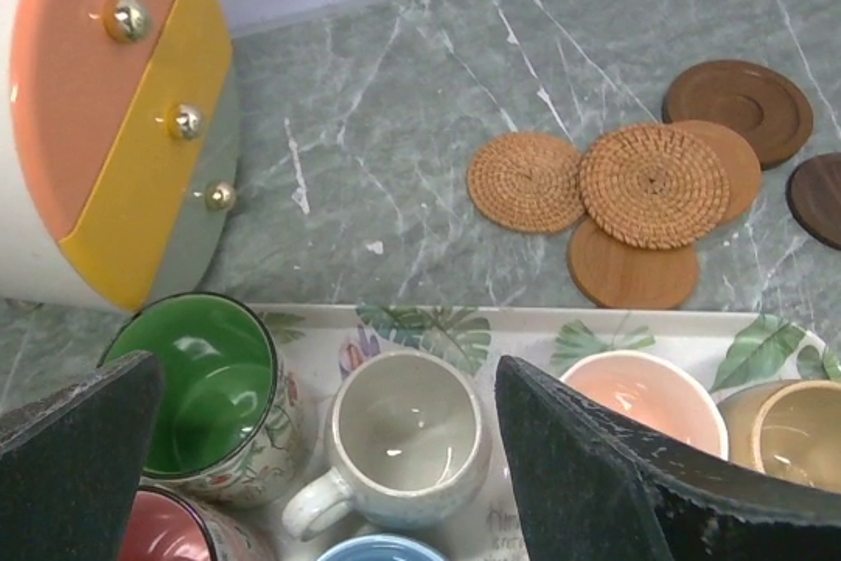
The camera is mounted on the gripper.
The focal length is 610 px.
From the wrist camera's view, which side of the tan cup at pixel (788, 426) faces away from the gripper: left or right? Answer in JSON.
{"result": "right"}

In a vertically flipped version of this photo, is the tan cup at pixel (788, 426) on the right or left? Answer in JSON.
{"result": "right"}

